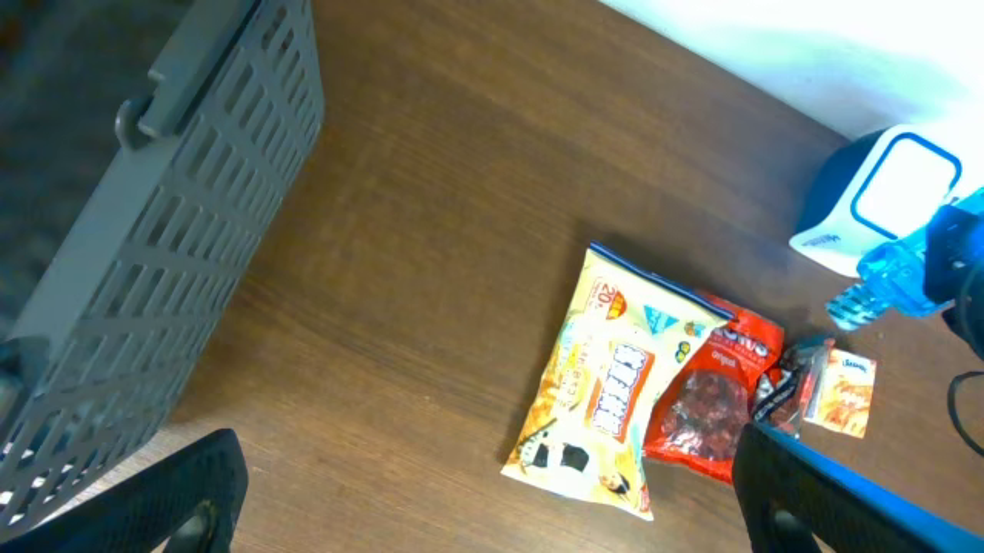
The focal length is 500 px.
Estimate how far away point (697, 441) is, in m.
0.44
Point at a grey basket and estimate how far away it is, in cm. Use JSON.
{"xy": [111, 324], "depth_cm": 23.5}
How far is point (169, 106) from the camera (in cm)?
20.3
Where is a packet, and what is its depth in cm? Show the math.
Location: (838, 407)
Opposite edges: (833, 429), (854, 355)
Size in pixels = sqrt((854 - 833)^2 + (429 - 355)^2) = 77 px
Actual size: about 7.3 cm
Depth = focal length * actual size / size in pixels = 500 * 7.3 / 77 = 47.4 cm
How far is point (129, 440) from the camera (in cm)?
35.2
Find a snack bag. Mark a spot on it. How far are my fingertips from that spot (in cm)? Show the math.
Where the fingertips would meet: pixel (489, 454), depth: about 9.5 cm
Snack bag: pixel (640, 323), depth: about 43.3 cm
Forward = object depth - fingertip depth = 43.3 - 9.5 = 33.8 cm
Right of the fingertips: about 12.7 cm
Down from the fingertips: about 0.6 cm
Total distance = sqrt(forward^2 + right^2 + down^2) = sqrt(33.8^2 + 12.7^2 + 0.6^2) = 36.1 cm
